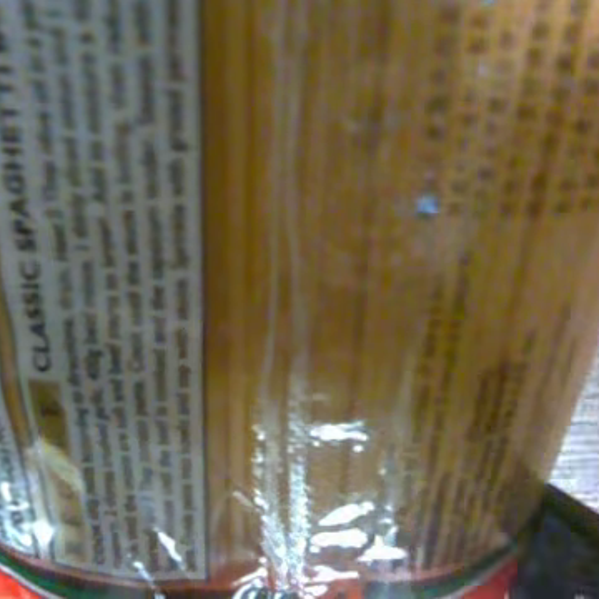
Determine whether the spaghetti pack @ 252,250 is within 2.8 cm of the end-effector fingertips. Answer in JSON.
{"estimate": false}
